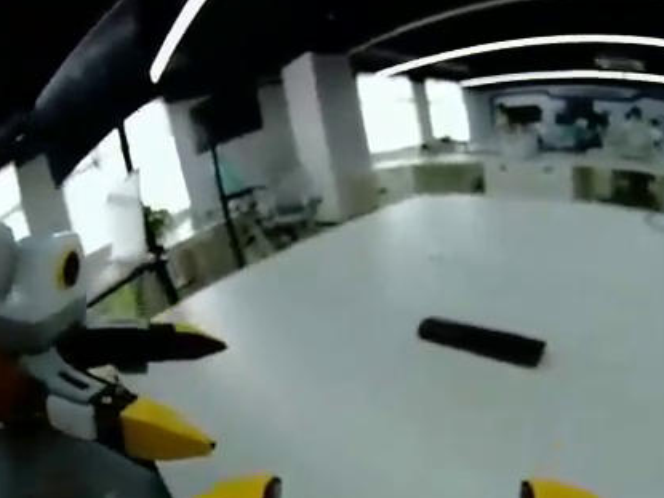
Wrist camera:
(1) depth from camera for the spot at pixel 400,274
Solution: 0.58 metres
(2) What is the distance between the camera and the spot at pixel 416,125?
Solution: 4.61 metres
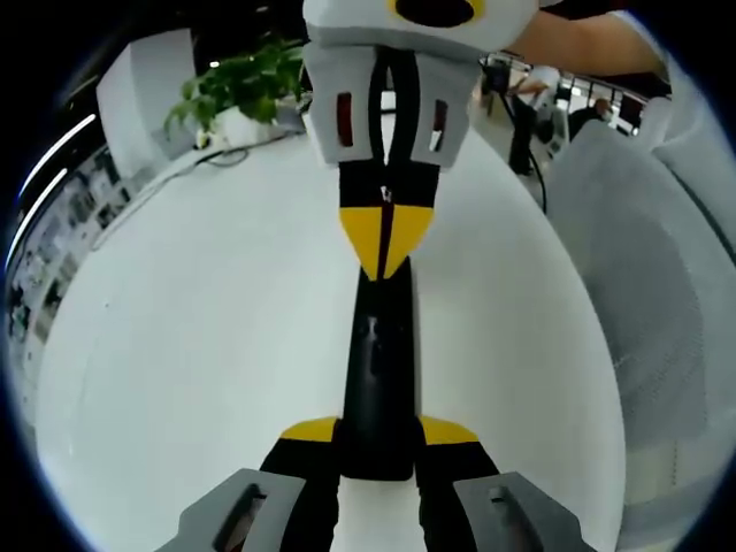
(3) depth from camera for the spot at pixel 205,288
Solution: 0.19 metres
(4) What is the distance between the camera and the spot at pixel 505,289?
Solution: 0.18 metres
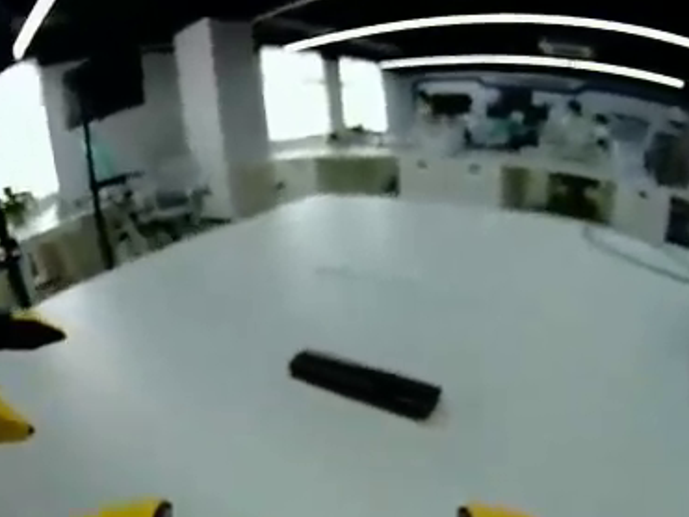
(5) depth from camera for the spot at pixel 114,426
Solution: 0.30 metres
(6) What is the distance between the camera and the spot at pixel 624,201?
Solution: 2.26 metres
